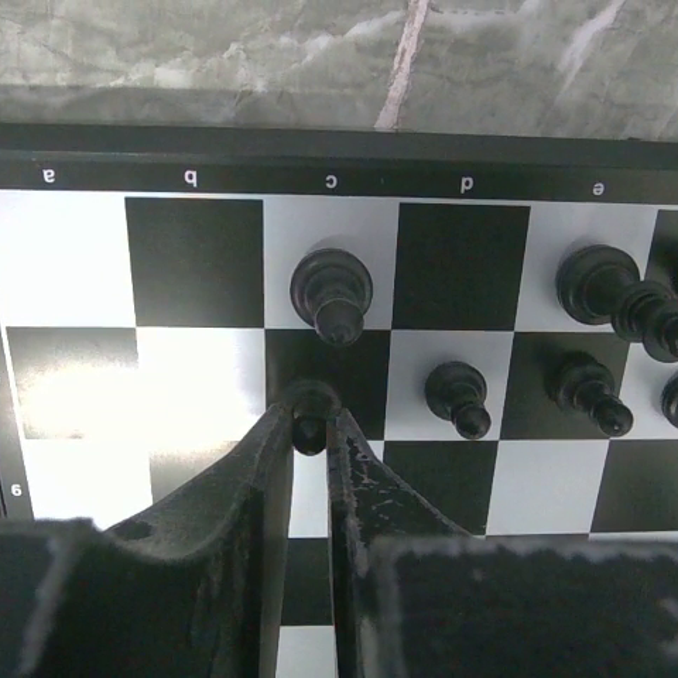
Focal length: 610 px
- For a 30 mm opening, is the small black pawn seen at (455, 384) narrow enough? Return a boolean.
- True
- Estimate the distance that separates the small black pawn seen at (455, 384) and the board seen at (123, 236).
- Measured in 3D, the distance from the small black pawn seen at (455, 384) to the board seen at (123, 236) is 87 mm.
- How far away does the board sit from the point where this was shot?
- Measured from the camera, the board is 142 mm away.
